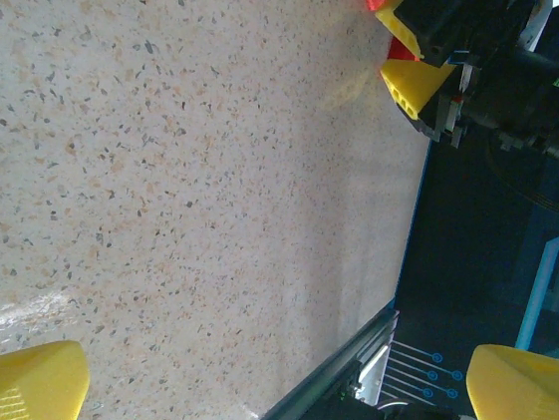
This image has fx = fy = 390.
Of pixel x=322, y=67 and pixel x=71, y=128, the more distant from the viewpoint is pixel x=322, y=67.
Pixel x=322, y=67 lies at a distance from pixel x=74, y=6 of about 185 mm.
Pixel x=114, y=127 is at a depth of 150 mm.
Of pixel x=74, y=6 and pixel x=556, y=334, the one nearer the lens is pixel x=74, y=6.
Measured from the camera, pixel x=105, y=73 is 141 mm away.
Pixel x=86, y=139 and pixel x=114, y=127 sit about 13 mm from each other.
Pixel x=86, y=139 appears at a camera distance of 141 mm.
